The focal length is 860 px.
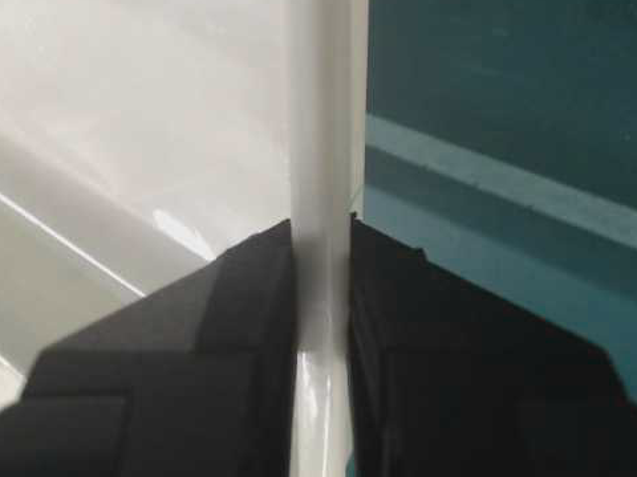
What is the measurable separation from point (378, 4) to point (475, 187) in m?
0.062

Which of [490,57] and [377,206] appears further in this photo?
[377,206]

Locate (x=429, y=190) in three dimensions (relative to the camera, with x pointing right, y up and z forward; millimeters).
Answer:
(35, 16, 276)

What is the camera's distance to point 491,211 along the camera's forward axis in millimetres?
266

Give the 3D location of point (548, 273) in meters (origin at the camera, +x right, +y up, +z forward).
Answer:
(0.070, -0.011, 0.263)

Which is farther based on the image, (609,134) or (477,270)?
(477,270)

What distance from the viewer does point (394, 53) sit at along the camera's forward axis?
10.24 inches

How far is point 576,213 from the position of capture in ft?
0.813

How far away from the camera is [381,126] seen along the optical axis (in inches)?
10.86

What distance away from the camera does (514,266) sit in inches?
10.62

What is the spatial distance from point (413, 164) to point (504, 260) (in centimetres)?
4.2

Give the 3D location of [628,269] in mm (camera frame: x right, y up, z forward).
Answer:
(88, -9, 246)

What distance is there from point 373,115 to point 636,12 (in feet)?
0.294

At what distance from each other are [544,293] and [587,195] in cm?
3.8

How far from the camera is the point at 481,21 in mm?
238

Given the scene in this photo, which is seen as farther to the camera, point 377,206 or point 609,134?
point 377,206

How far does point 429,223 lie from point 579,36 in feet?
0.270

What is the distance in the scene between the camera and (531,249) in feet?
0.863

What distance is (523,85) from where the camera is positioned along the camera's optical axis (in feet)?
0.784

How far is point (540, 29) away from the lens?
22.8cm

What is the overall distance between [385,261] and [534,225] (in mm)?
152
